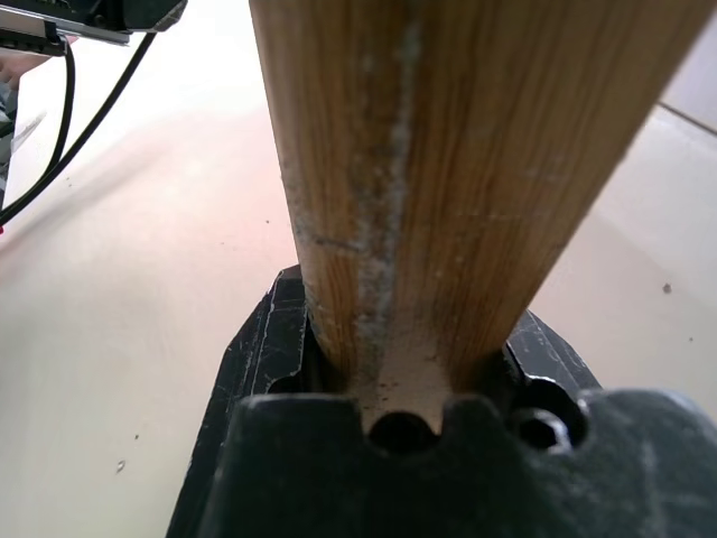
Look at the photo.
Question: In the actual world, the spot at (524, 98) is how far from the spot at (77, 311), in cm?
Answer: 27 cm

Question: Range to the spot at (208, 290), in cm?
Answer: 22 cm

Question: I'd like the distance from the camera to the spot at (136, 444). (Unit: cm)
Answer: 18 cm

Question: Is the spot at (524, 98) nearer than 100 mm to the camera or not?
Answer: yes

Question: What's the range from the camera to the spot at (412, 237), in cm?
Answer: 6 cm

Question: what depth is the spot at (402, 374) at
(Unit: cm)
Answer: 7 cm

